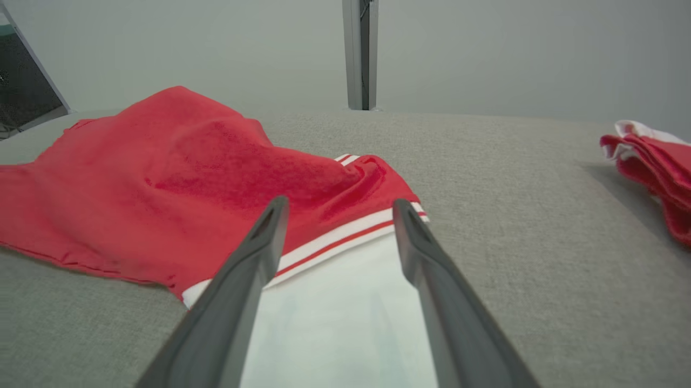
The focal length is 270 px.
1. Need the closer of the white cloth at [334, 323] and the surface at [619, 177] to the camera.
The white cloth at [334, 323].
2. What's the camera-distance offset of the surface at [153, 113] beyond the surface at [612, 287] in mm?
134 millimeters.
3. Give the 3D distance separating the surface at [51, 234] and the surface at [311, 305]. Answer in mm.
210 millimeters.
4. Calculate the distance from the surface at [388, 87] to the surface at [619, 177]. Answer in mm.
493 millimeters.
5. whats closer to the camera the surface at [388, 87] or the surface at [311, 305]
The surface at [311, 305].
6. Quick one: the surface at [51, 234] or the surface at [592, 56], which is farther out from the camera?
The surface at [592, 56].
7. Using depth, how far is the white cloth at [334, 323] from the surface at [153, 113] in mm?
285 millimeters.
